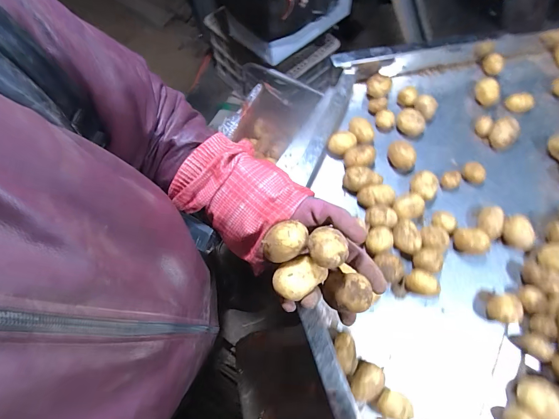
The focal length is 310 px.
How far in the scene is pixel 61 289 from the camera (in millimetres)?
158

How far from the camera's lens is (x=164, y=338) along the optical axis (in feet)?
0.840

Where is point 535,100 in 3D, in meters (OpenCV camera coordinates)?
(0.470, -0.201, 0.576)

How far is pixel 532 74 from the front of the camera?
1.953 feet

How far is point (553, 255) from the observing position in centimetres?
44.6

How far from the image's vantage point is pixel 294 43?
3.603ft

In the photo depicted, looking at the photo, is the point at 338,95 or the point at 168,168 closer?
the point at 168,168

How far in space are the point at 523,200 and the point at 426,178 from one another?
182 millimetres

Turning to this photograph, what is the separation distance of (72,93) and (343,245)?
25.1 centimetres

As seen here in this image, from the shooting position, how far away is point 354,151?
0.516 m

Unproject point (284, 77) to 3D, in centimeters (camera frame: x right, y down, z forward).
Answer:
(1.1, -29.6, 70.3)

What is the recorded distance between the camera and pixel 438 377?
45.5 cm

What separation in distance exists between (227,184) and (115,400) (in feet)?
0.694

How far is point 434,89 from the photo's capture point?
0.607m

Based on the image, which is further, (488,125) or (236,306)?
(236,306)

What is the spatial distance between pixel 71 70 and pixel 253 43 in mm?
953

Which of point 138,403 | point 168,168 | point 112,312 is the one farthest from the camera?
point 168,168

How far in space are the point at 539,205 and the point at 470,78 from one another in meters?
0.270

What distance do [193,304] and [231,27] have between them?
1.112 metres

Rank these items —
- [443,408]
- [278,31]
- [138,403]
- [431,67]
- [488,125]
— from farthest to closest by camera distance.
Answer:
[278,31], [431,67], [488,125], [443,408], [138,403]

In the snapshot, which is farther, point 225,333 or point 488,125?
point 225,333

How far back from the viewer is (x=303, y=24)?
104.9 centimetres

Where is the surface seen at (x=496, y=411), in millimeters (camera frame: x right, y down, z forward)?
(282, 262, 406)
